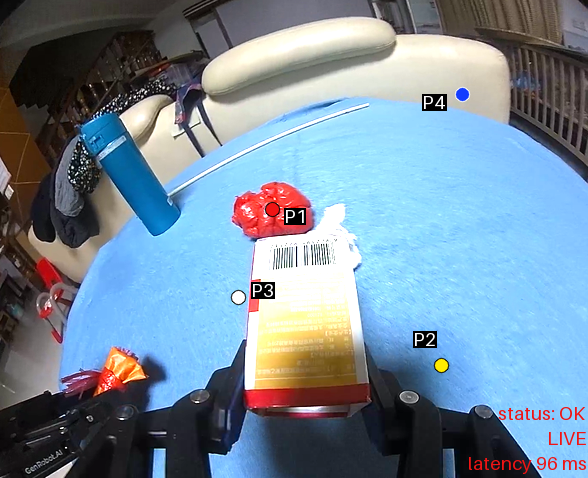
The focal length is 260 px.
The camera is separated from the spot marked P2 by 5.2 inches.
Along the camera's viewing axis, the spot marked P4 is 20.7 inches out.
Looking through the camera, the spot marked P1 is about 10.0 inches away.
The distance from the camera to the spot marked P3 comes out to 9.2 inches.
